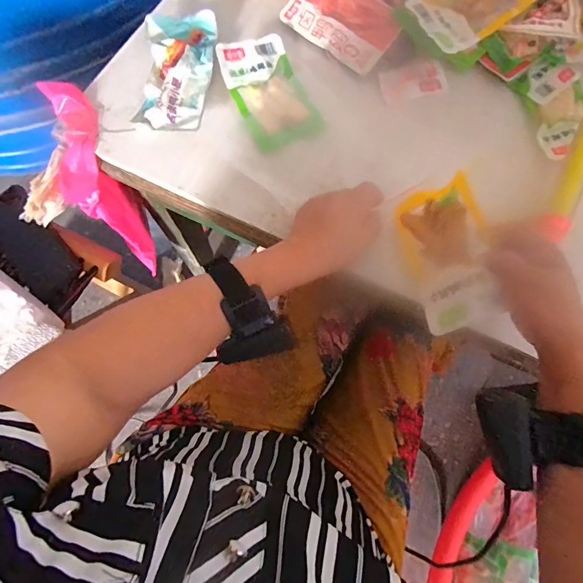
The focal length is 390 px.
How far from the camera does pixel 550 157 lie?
411 millimetres

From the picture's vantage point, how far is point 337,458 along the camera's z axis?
44.0cm

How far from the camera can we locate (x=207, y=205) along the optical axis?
16.49 inches

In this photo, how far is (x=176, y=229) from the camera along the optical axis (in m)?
0.560

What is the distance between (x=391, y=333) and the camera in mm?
465

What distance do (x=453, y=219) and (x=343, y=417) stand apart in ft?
0.834

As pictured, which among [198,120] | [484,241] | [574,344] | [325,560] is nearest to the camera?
[325,560]

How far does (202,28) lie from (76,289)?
1.238 feet

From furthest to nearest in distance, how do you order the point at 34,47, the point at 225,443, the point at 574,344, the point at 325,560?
the point at 34,47 → the point at 225,443 → the point at 574,344 → the point at 325,560

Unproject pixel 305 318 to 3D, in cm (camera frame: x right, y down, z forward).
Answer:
(1.7, 3.2, 45.5)

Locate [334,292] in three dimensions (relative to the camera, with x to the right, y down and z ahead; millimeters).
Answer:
(52, 2, 465)

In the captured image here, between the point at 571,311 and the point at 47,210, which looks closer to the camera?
the point at 571,311

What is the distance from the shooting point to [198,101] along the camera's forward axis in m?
0.440

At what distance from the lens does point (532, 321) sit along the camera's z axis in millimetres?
292

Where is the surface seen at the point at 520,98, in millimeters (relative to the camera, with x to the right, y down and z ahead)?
(269, -226, 444)

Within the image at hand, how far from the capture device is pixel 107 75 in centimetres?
45.9

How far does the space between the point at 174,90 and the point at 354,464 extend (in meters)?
0.464

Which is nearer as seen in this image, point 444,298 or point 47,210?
point 444,298

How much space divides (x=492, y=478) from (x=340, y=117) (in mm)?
561

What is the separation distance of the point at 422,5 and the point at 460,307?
342mm

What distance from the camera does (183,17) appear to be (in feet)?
1.603

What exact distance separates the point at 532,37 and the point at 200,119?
395mm

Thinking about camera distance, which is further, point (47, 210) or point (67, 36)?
point (67, 36)
